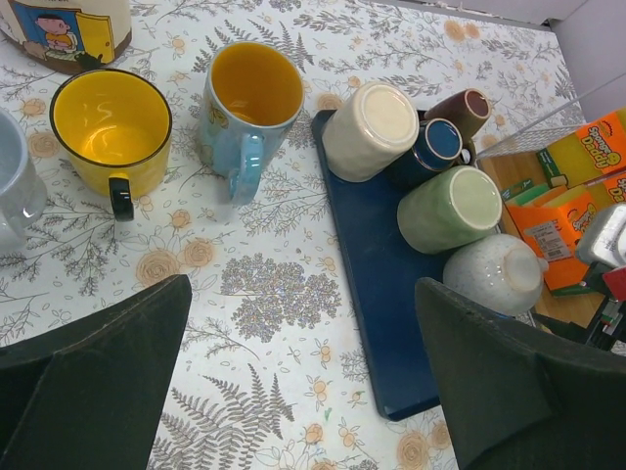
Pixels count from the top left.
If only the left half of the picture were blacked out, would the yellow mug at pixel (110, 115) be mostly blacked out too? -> yes
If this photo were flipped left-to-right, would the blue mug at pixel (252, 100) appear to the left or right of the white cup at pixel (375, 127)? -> right
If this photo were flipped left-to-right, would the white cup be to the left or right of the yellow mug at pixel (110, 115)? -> left
